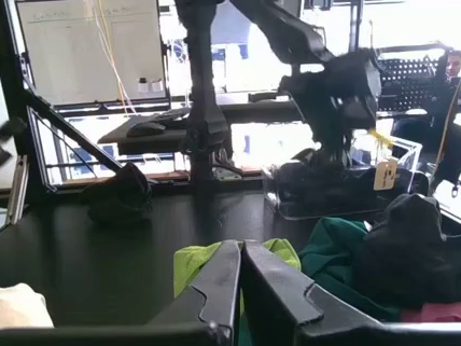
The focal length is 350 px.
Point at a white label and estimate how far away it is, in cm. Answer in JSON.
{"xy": [387, 168], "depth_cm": 56.1}
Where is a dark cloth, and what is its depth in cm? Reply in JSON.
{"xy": [417, 267], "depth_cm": 32.2}
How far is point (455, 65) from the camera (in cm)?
243.6
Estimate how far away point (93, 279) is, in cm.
44.5
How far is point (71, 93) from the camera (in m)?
3.309
